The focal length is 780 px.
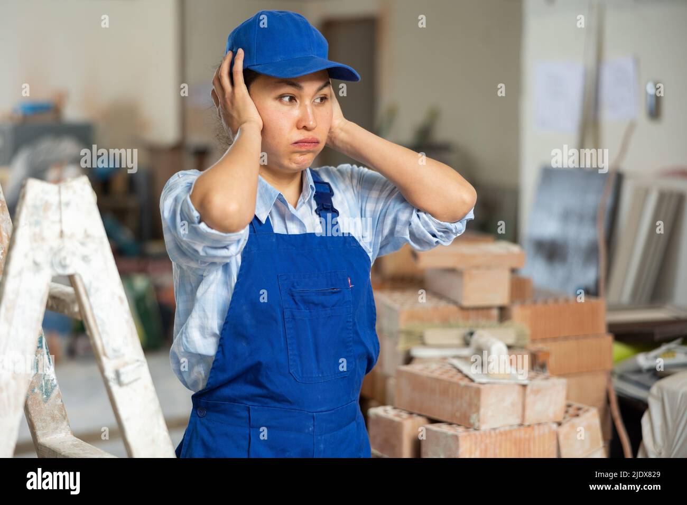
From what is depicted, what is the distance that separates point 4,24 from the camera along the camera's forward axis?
25.3 ft

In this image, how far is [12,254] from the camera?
1.25 meters

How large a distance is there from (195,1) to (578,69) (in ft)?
12.9

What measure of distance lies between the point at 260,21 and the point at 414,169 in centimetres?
47

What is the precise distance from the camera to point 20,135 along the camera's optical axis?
6.94m

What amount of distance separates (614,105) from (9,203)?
472 cm

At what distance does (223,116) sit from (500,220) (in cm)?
483

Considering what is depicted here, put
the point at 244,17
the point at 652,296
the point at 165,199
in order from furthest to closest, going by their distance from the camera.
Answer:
1. the point at 244,17
2. the point at 652,296
3. the point at 165,199

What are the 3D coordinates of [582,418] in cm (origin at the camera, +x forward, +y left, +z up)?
(243, -75, -52)

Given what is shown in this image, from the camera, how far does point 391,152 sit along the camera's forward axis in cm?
178

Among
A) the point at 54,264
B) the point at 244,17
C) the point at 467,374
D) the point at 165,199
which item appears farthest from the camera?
the point at 244,17

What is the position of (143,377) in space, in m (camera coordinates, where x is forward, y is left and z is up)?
(1.35, 0.35, -0.22)

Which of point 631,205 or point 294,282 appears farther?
point 631,205

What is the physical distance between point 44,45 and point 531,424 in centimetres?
699

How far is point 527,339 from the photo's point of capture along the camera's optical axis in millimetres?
2811

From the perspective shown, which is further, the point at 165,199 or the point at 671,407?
the point at 671,407

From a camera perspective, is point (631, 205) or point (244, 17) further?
point (244, 17)

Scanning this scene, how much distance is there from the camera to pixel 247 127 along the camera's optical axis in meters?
1.60

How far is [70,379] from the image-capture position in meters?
5.63

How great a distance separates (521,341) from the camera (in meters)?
2.80

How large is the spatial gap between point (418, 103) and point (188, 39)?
2.36 metres

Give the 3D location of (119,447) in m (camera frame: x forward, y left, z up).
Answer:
(4.23, 1.22, -1.06)

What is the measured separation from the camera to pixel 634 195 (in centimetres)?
491
